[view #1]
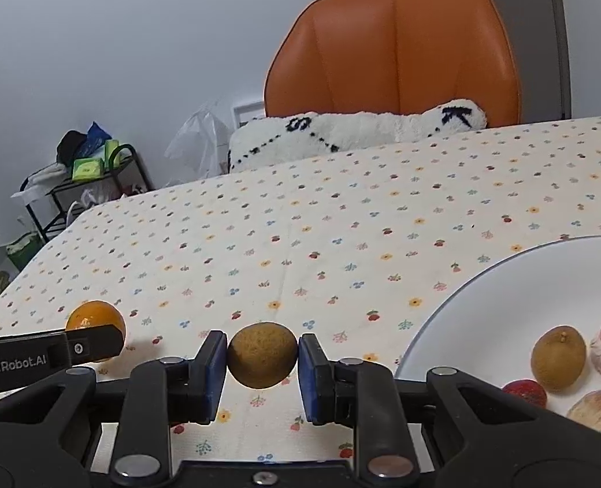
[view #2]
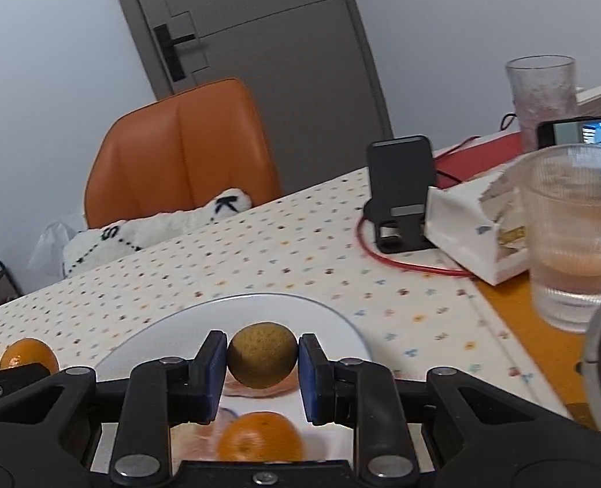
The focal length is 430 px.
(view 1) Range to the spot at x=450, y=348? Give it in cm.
17.2
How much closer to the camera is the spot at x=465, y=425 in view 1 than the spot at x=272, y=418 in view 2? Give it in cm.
13.4
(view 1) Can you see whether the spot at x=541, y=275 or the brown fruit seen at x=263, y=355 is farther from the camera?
spot at x=541, y=275
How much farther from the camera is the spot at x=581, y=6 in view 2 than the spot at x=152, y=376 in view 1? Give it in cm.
46.6
